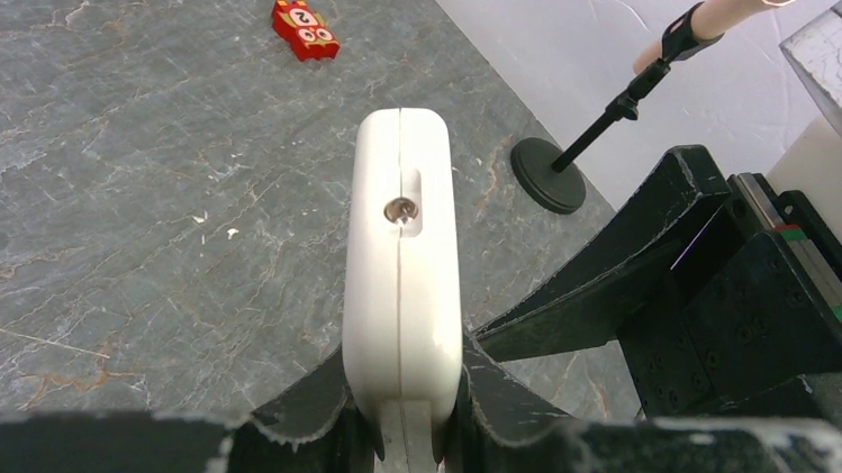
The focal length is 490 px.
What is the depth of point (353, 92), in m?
0.524
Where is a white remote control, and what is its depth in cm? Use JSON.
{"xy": [401, 340], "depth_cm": 7.2}
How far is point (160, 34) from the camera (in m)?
0.427
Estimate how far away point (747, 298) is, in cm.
13.3
